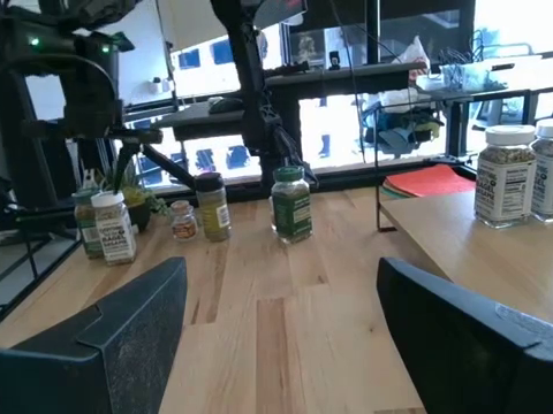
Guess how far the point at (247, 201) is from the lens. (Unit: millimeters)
It's about 759 mm away.

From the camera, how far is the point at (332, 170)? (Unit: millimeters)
Around 840 mm.

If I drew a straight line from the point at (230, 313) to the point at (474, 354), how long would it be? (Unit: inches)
approx 14.2 in

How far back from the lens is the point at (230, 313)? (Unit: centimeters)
Approximately 40.9 cm.

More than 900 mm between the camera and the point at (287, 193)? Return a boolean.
False

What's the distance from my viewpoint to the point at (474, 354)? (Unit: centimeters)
Maybe 7.0 cm.

